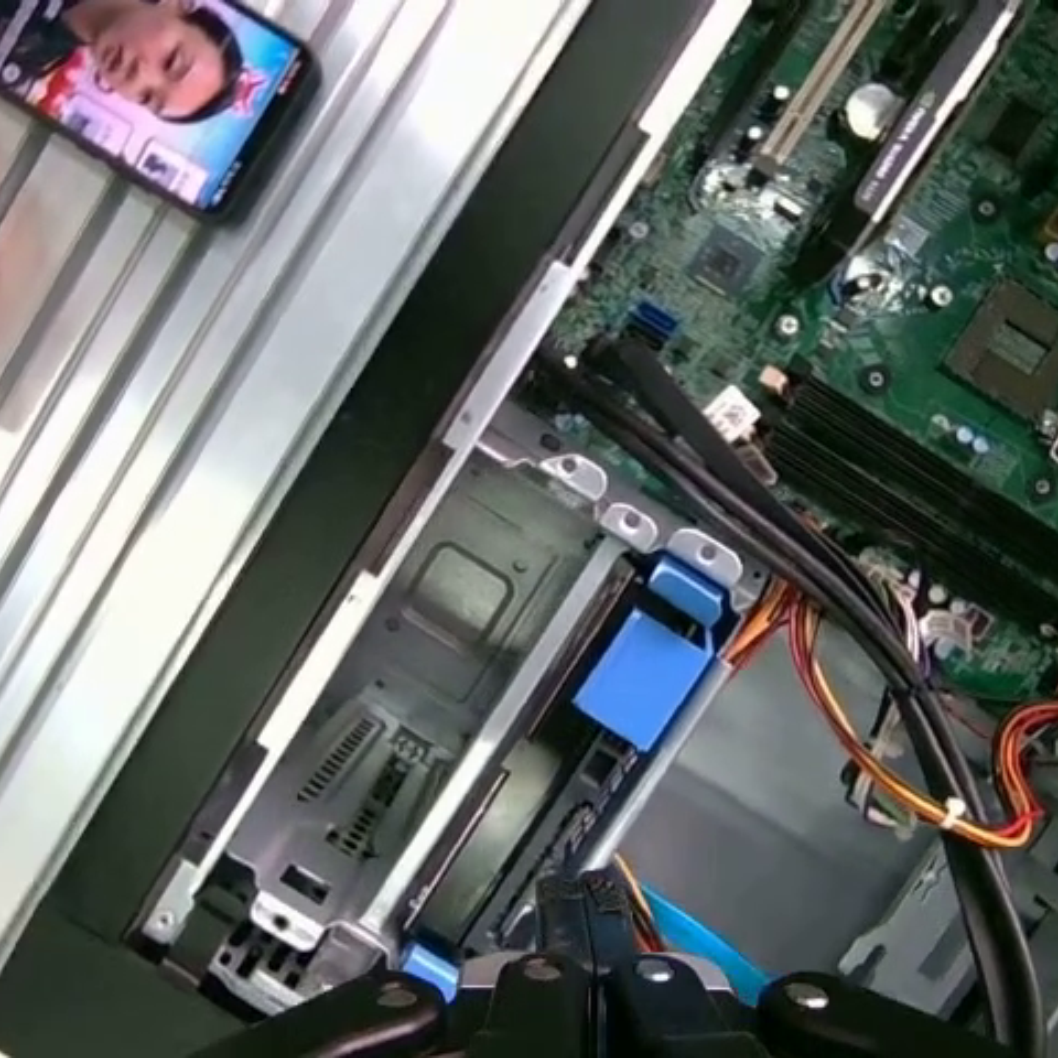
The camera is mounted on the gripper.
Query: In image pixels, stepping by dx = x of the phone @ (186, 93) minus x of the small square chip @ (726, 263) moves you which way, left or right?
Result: left
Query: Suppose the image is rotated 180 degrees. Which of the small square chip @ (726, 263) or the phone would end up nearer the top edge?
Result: the small square chip
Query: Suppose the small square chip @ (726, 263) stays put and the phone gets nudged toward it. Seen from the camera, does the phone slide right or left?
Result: right
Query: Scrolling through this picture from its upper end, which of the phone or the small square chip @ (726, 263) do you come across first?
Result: the phone
